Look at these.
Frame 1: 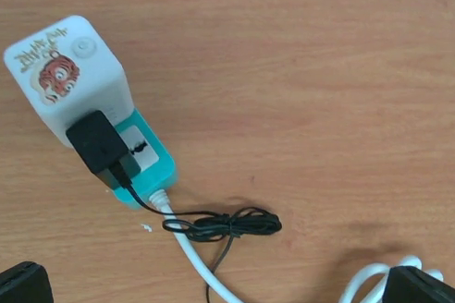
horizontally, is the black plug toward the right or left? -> left
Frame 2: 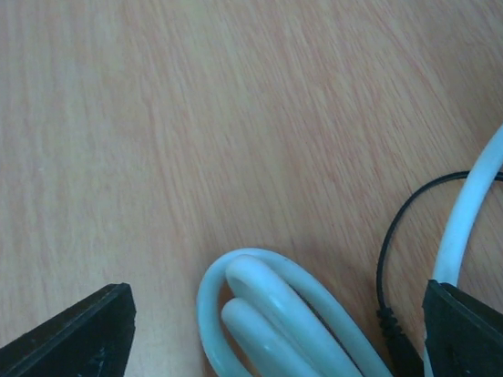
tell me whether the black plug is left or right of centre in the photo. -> right
